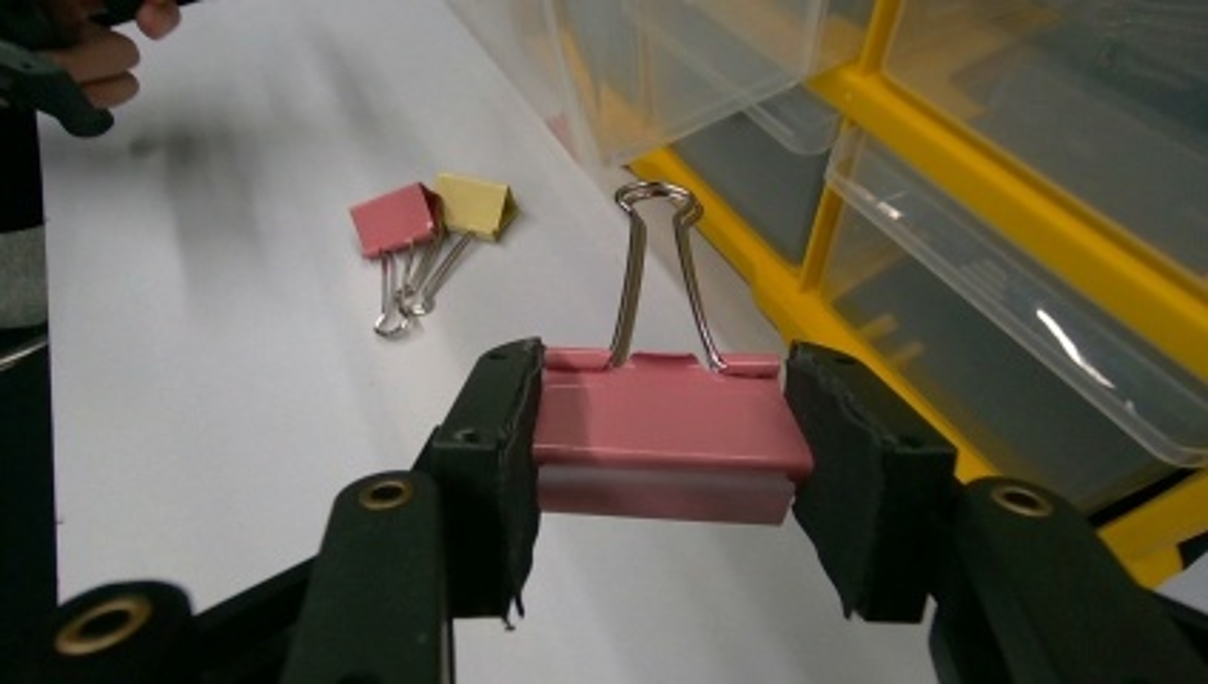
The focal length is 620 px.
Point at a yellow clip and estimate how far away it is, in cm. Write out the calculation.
Location: (480, 203)
Edges: (470, 230), (480, 179)
Apparent span = √((480 − 470)² + (230 − 179)²) = 52 px
Real span ≈ 2.5 cm
Distance = focal length × real span ÷ apparent span = 620 × 2.5 ÷ 52 = 29.8 cm
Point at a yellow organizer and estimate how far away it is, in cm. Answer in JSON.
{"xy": [898, 92], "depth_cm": 16.1}
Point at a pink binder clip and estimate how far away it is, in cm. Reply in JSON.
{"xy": [668, 440], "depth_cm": 8.0}
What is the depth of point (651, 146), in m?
0.160
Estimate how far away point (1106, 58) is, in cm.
11.7
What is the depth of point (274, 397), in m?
0.274
